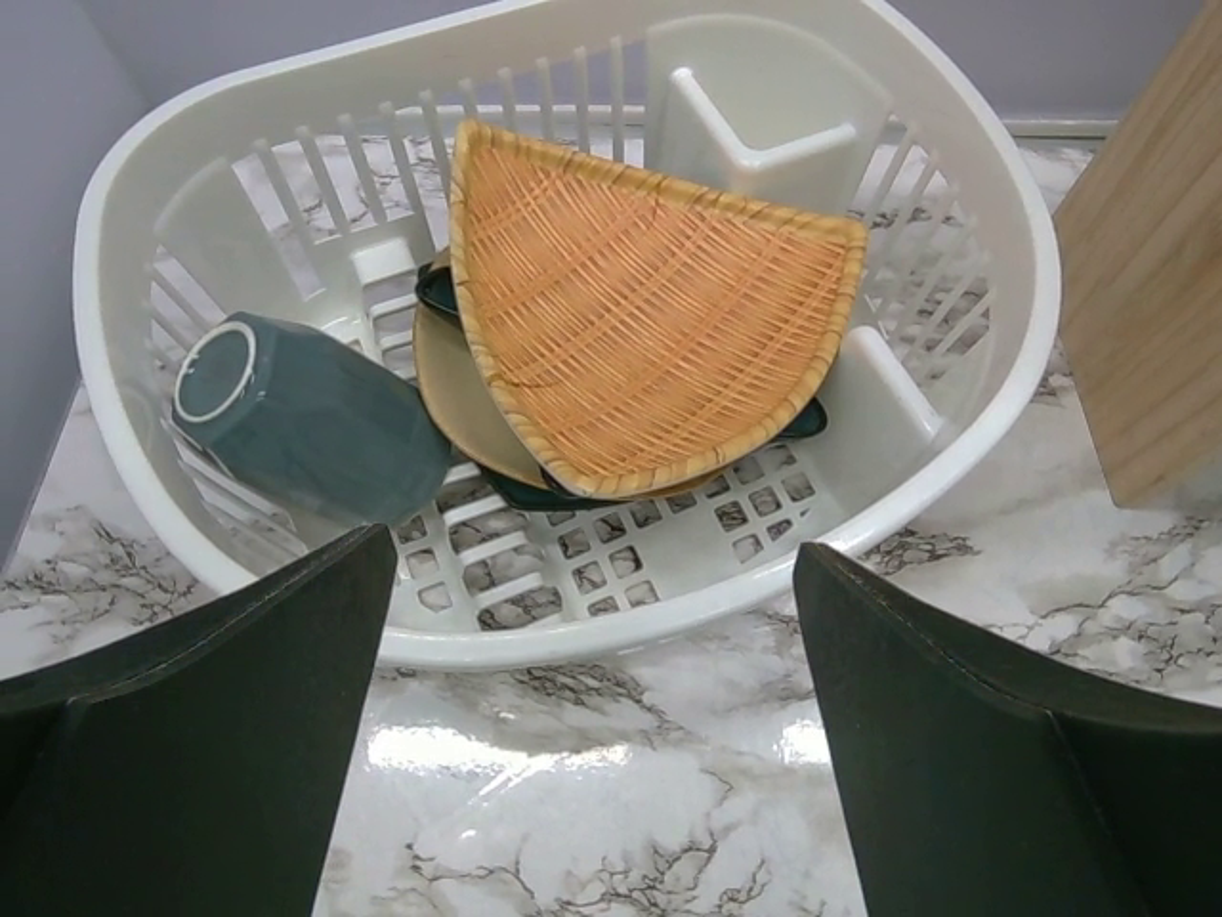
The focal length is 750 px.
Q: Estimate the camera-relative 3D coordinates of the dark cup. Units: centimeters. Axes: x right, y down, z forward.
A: [-13.1, -2.0, 31.6]
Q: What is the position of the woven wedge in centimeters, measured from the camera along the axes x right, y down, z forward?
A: [1.3, -8.2, 40.8]
